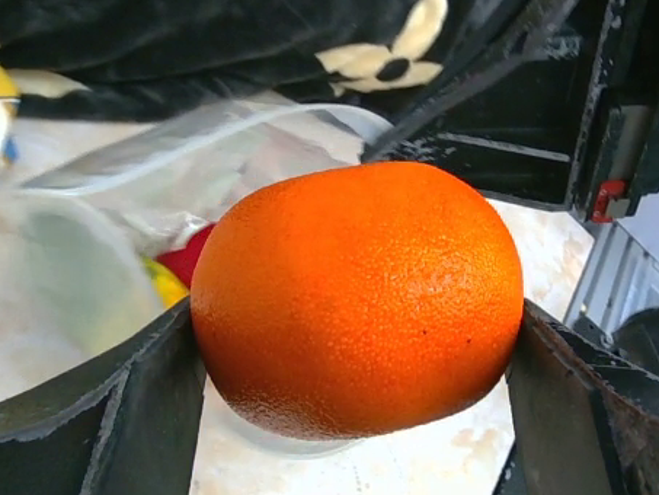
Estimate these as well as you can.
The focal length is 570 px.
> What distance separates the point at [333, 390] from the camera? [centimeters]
10.8 centimeters from the camera.
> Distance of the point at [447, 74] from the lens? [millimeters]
Looks like 197 millimeters.
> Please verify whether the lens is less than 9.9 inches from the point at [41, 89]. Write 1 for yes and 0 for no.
0
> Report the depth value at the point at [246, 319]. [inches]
It's roughly 4.4 inches from the lens.
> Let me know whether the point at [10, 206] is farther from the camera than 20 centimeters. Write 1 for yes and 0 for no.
1
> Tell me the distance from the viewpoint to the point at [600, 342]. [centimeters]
That's 60.1 centimeters.
